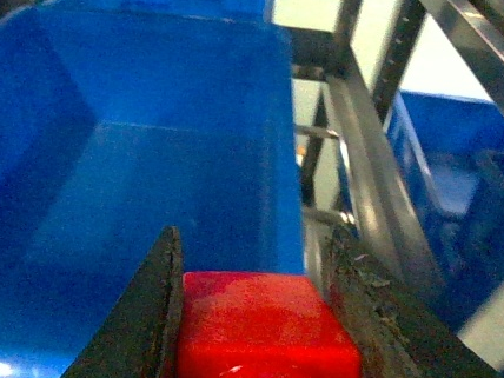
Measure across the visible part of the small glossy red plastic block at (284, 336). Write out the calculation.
True span ≈ 2.8 cm
Edges: (180, 336), (347, 336)
Apparent span = 347 - 180 = 167 px
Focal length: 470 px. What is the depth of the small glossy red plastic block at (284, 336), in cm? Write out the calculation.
Depth = focal length × true span / apparent span = 470 × 2.8 / 167 = 7.9 cm
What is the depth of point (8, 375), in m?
0.20
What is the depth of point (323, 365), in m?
0.07
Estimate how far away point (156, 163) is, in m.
0.60
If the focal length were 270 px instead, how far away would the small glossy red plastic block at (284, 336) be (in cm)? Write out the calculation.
Depth = focal length × true span / apparent span = 270 × 2.8 / 167 = 4.5 cm
